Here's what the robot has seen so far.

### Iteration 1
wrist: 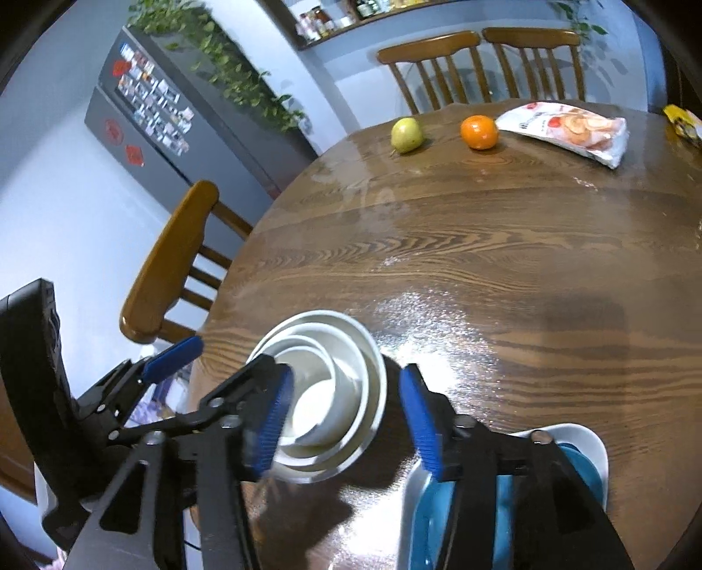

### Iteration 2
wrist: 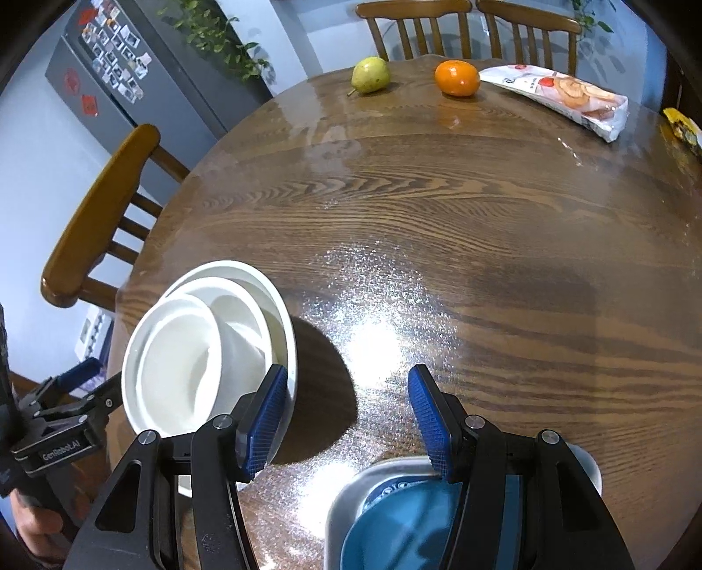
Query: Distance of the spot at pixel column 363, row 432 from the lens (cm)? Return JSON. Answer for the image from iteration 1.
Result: {"estimate_cm": 15.9}
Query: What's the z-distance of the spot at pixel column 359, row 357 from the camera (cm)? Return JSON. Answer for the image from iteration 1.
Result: {"estimate_cm": 18.9}
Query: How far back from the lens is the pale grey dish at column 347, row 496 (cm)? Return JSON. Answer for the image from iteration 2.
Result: {"estimate_cm": 10.7}
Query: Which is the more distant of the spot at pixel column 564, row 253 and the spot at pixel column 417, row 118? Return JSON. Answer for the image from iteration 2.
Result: {"estimate": "spot at pixel column 417, row 118"}
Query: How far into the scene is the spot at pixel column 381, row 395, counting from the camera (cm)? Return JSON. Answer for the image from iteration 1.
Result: {"estimate_cm": 16.4}
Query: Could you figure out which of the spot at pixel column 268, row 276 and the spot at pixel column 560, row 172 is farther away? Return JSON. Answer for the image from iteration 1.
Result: {"estimate": "spot at pixel column 268, row 276"}
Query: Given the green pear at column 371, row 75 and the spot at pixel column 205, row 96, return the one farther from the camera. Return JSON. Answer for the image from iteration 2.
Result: {"estimate": "spot at pixel column 205, row 96"}
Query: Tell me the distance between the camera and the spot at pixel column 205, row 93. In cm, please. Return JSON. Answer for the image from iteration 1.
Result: {"estimate_cm": 76.7}
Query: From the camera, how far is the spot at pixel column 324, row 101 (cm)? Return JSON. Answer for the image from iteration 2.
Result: {"estimate_cm": 34.8}
